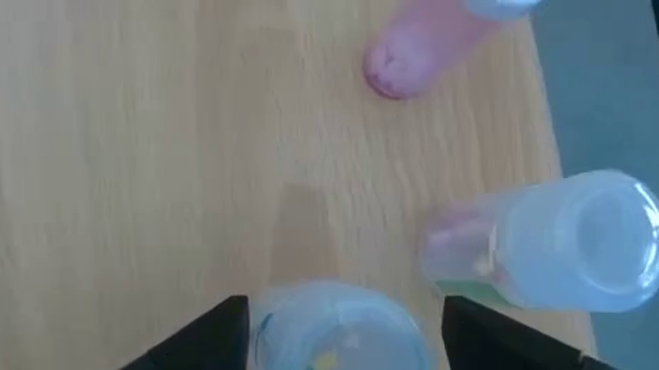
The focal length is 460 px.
For the TCP to reach the pink bottle, what translation is needed in the TCP frame in centimeters? Number only. Positive means left and up and forward.
[-2.6, +6.8, +3.8]

